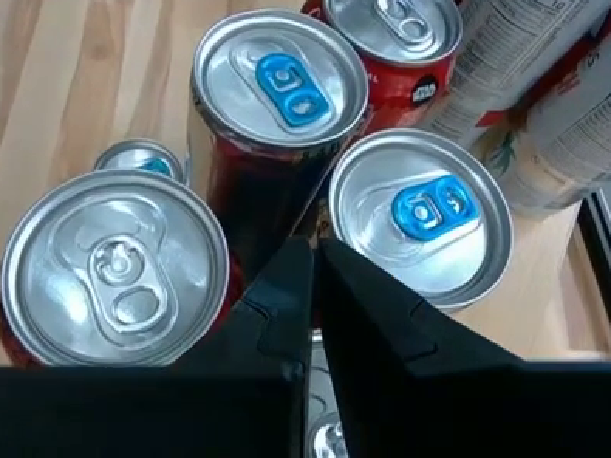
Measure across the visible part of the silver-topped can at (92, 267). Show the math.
Physical span ≈ 5.3 cm
Endpoints: (0, 267), (228, 267)
Span in pixels = 228 − 0 = 228 px
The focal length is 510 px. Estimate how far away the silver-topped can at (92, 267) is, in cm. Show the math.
Distance from the camera = focal length × physical span / span in pixels = 510 × 5.3 / 228 = 11.9 cm
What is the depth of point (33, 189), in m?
0.41
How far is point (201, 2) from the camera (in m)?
0.54
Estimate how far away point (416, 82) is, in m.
0.18
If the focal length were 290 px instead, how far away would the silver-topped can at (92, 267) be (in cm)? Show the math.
Distance from the camera = focal length × physical span / span in pixels = 290 × 5.3 / 228 = 6.7 cm
